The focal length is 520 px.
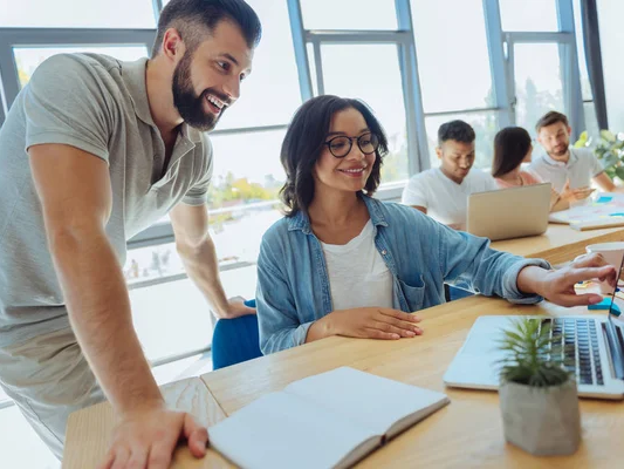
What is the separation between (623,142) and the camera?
17.4 ft

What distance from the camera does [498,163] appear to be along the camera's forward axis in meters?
3.46

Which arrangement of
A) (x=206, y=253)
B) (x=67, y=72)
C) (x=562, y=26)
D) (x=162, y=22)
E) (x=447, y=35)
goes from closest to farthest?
(x=67, y=72) < (x=162, y=22) < (x=206, y=253) < (x=447, y=35) < (x=562, y=26)

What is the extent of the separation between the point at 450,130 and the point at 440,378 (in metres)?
2.45

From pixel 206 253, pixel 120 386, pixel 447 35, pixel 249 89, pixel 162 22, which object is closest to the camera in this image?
pixel 120 386

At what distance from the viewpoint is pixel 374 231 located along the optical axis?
5.19 ft

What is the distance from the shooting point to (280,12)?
158 inches

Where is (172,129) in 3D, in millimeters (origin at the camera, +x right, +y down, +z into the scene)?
(-437, -329, 1654)

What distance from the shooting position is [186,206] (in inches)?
82.7

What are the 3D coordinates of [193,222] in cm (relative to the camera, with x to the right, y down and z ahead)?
(-48, -5, 212)

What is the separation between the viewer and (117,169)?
4.68 feet

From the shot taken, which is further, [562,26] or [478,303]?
[562,26]

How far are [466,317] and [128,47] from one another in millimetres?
3102

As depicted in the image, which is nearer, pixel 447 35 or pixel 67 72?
pixel 67 72

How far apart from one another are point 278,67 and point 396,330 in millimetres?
3264

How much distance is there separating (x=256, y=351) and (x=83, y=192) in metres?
0.72

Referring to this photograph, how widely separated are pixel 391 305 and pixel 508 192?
3.20 feet

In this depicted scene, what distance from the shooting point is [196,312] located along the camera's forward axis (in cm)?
383

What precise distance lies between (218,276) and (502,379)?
5.33 feet

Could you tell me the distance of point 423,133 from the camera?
471cm

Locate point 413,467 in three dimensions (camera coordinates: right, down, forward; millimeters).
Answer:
(131, 298, 671)

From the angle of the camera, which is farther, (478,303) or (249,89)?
(249,89)

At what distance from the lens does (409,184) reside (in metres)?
3.40
